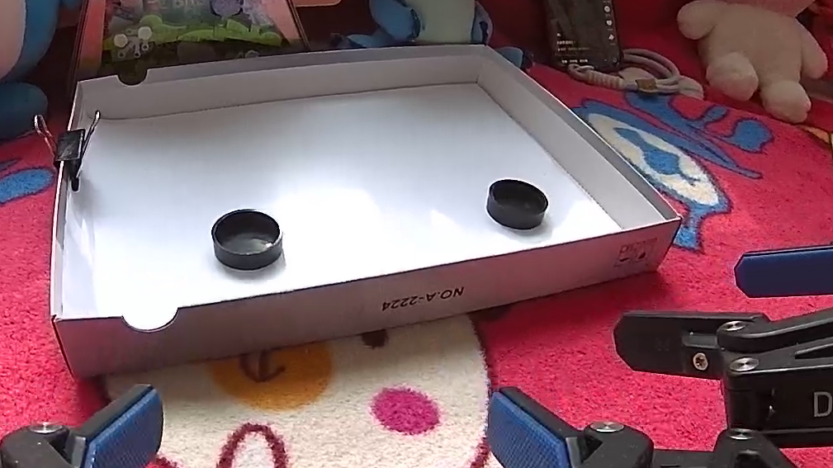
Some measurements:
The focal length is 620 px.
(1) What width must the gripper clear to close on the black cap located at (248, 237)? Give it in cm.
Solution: roughly 3.3 cm
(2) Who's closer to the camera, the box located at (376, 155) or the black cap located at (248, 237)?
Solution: the black cap
